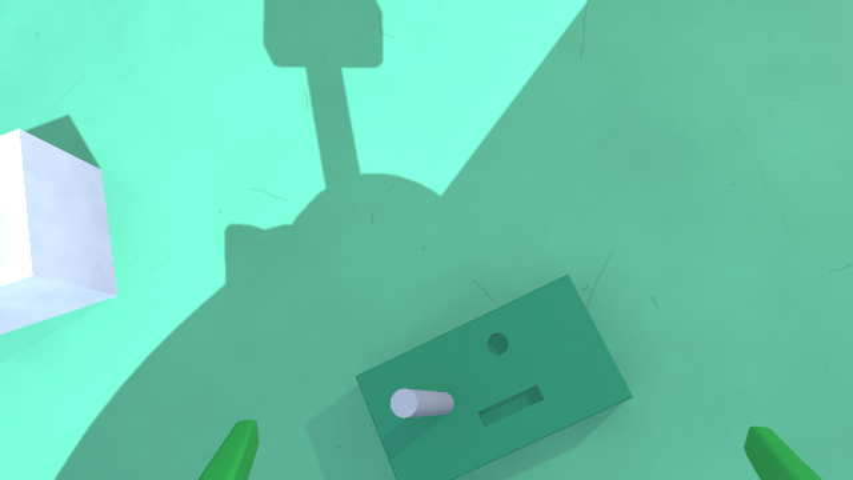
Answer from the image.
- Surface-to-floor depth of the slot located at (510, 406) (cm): 0.3cm
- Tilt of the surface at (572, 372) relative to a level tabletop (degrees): 0°
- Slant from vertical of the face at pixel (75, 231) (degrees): 0°
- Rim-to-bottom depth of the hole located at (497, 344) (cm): 0.3cm
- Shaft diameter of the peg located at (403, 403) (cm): 0.8cm
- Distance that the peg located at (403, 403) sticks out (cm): 5.8cm
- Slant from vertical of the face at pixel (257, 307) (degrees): 90°
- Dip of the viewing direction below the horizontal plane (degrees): 72°
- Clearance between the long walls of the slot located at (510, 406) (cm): 0.5cm
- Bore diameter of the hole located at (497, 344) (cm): 0.7cm
